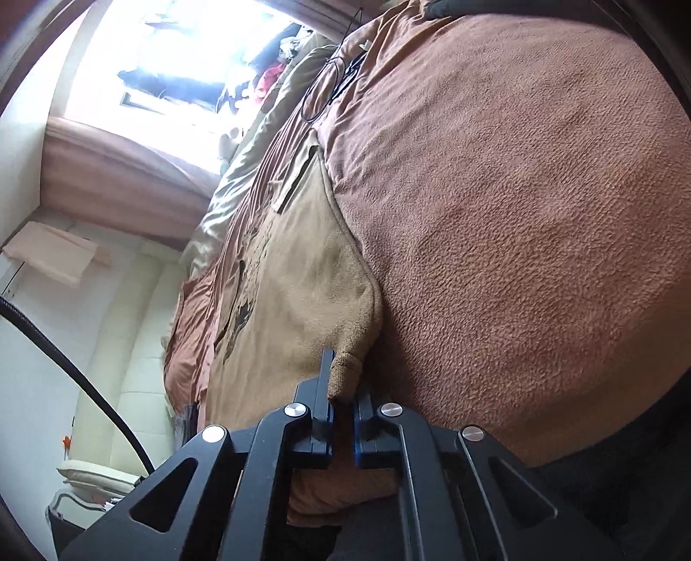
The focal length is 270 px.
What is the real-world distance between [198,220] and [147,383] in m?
1.14

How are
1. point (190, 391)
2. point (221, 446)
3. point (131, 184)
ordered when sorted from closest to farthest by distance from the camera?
point (221, 446), point (190, 391), point (131, 184)

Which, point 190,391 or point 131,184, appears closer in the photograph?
point 190,391

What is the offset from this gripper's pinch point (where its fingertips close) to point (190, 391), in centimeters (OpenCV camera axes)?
(-62.8, 36.1, 79.9)

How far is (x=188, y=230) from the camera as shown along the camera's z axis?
170.6 cm

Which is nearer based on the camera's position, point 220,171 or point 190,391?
point 190,391

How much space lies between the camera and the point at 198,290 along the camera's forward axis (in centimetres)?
128.7

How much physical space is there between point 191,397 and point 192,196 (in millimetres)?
1290

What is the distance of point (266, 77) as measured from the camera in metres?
1.36

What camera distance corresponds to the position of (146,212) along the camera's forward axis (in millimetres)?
1516

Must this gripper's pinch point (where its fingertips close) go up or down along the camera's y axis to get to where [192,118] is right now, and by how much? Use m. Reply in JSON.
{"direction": "up", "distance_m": 1.349}

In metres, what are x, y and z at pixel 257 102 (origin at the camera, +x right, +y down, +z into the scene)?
(-0.628, -1.348, 1.530)

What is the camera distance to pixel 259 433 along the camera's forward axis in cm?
7.1

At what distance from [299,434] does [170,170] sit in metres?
1.87

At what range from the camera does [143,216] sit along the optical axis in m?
1.52

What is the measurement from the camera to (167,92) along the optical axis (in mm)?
1270

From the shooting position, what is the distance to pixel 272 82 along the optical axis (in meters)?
1.37

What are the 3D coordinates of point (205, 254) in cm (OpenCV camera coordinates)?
(-75.2, -20.6, 133.3)

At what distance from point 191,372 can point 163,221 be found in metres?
1.26

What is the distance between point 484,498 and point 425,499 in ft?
0.05

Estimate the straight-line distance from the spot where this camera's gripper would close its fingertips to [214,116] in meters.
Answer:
2.19

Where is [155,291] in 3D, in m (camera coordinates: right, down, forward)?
(-1.346, -0.008, 1.609)

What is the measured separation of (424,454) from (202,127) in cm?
229.1

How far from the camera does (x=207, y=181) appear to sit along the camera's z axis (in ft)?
4.98

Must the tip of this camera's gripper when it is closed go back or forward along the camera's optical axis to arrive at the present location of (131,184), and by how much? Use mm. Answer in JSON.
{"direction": "forward", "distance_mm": 1208}

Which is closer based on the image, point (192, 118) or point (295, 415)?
point (295, 415)

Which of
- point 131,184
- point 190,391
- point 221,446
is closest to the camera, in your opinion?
point 221,446
